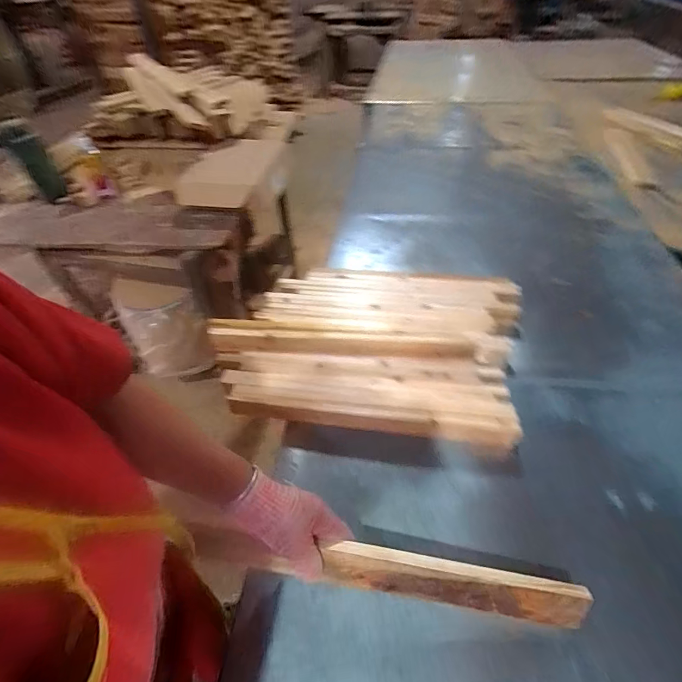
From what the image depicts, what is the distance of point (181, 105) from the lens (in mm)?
1432

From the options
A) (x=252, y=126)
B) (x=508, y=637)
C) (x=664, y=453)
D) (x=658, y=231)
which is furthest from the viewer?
(x=252, y=126)

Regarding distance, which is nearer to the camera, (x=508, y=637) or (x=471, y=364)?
(x=508, y=637)

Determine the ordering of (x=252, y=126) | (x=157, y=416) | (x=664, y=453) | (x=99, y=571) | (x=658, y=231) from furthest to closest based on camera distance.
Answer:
(x=252, y=126) → (x=658, y=231) → (x=664, y=453) → (x=157, y=416) → (x=99, y=571)

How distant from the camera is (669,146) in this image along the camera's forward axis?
1575 millimetres

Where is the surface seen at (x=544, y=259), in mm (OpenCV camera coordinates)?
(560, -226, 1015)

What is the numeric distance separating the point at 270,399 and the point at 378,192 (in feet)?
4.38

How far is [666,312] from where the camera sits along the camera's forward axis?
82.7 cm

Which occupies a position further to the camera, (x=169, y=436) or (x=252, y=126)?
(x=252, y=126)

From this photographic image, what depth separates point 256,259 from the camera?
2.03m

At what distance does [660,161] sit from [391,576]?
1.99m

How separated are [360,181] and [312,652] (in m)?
1.68

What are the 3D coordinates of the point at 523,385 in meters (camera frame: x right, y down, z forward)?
(0.361, 0.089, 0.728)

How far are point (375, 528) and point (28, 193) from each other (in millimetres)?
1749

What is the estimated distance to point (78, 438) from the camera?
225mm

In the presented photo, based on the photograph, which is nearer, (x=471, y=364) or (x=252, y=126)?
(x=471, y=364)

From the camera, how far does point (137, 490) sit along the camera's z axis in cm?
26.7

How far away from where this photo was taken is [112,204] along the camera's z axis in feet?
4.48

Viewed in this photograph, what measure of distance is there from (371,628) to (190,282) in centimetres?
111.3

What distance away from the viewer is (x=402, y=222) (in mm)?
1204

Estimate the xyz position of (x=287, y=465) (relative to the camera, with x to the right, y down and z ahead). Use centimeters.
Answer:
(-9.1, 21.3, 63.0)

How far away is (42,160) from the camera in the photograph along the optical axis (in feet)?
4.43

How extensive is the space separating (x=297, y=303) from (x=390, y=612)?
60.2cm
